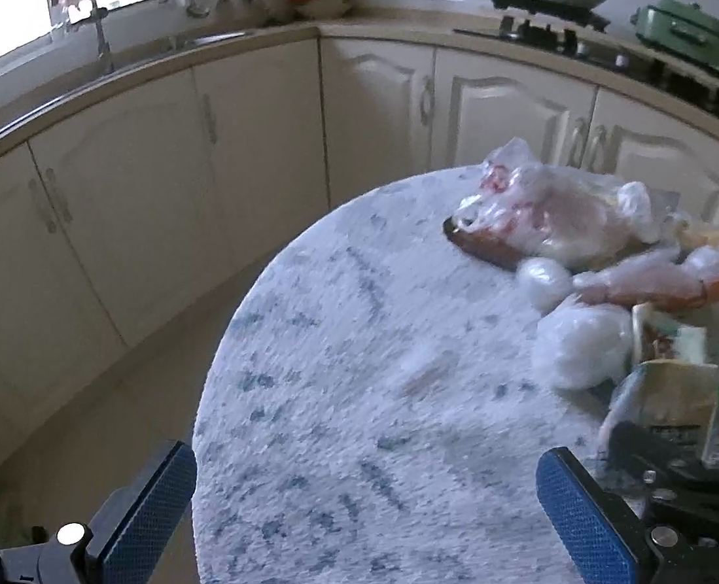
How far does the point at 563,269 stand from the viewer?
22.4 centimetres

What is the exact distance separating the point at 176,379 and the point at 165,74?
0.81 m

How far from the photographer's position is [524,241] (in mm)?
244

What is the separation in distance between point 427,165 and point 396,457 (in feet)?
3.54

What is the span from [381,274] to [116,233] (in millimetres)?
892

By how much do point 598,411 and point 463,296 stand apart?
120mm

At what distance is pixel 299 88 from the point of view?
45.85 inches

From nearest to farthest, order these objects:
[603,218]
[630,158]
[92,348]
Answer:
[603,218] < [630,158] < [92,348]

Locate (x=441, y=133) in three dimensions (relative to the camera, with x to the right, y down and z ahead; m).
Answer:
(0.218, -0.436, 1.066)

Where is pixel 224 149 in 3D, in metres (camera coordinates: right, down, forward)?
(-0.374, -0.403, 1.076)

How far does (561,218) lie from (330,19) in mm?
1601

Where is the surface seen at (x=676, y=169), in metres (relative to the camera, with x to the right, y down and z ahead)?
(0.674, -0.287, 0.682)

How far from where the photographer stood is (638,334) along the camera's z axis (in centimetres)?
18.0

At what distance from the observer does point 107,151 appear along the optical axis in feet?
2.64

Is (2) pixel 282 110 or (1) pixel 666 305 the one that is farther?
(2) pixel 282 110

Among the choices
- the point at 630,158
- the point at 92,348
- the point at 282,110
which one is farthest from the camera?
the point at 282,110

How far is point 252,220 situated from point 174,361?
495mm

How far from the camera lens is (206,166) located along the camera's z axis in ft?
3.47

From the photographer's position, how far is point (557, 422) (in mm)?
202

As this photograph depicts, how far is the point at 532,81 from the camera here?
2.666ft

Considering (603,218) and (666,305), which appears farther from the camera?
(603,218)

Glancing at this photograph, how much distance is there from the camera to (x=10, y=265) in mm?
703

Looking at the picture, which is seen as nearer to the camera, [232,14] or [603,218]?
[603,218]
